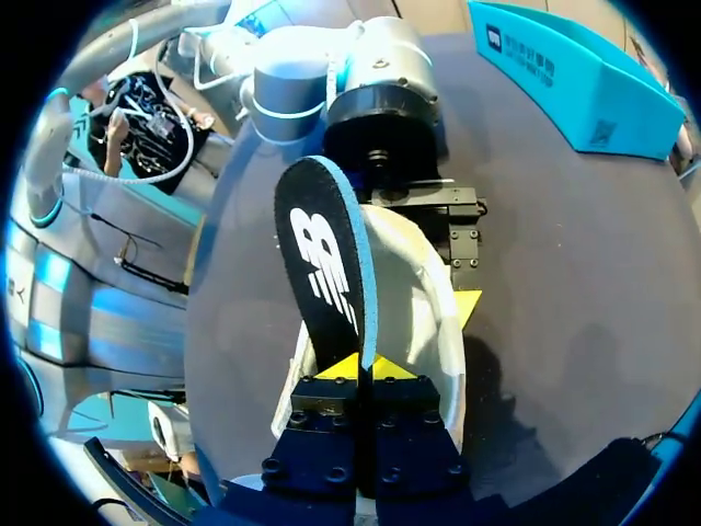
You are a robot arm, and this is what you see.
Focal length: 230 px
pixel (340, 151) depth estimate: 12.2 centimetres
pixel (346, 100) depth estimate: 10.3 centimetres
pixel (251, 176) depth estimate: 36.8 centimetres
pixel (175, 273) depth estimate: 166.9 centimetres
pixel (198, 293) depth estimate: 32.4 centimetres
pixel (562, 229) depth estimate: 16.1 centimetres
